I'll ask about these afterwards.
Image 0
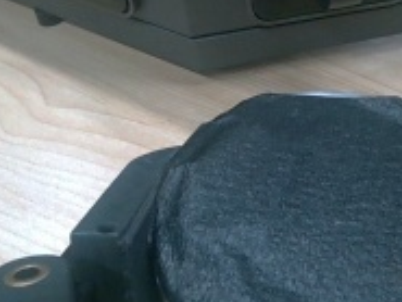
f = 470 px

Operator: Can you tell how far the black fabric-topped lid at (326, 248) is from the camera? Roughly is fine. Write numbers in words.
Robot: Seven centimetres
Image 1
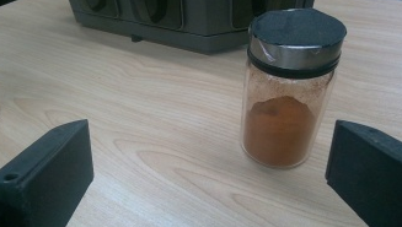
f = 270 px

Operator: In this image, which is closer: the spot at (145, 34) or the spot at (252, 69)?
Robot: The spot at (252, 69)
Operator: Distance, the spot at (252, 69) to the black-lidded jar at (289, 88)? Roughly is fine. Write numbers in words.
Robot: Three centimetres
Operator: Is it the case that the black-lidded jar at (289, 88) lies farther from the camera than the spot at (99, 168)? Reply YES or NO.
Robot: NO
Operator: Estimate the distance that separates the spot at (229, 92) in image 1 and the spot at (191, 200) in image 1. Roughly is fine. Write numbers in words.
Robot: Fifteen centimetres
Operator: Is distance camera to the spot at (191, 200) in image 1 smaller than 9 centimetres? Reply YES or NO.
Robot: NO
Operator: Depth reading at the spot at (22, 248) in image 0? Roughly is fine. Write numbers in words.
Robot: Twenty-three centimetres
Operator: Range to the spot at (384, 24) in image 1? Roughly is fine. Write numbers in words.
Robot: Forty-four centimetres
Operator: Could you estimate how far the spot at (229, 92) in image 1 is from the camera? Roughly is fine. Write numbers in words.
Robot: Thirty-one centimetres
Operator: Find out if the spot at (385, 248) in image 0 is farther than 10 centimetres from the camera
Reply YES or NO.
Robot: NO
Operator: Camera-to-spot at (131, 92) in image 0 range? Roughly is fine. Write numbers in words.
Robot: Twenty-nine centimetres
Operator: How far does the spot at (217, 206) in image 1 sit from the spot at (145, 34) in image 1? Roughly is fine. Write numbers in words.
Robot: Thirty centimetres
